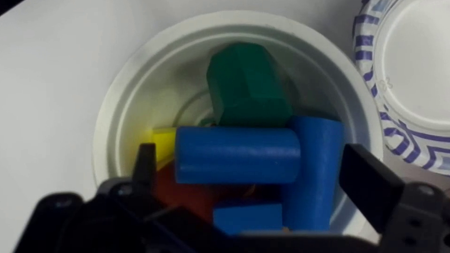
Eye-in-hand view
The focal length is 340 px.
A list of the two items meant to run from right to left was accidentally written left to right. Which item heads that mistaken list, the yellow block near [163, 134] or the green block near [250, 101]?
Answer: the yellow block
In a left-right flipped copy of this picture, which side would the green block near [250, 101] be on relative to the yellow block near [163, 134], left or right?
Answer: left
Scanning the photo from top to bottom, do you reach the square-faced blue block near [242, 216] after the green block near [250, 101]?
Answer: yes
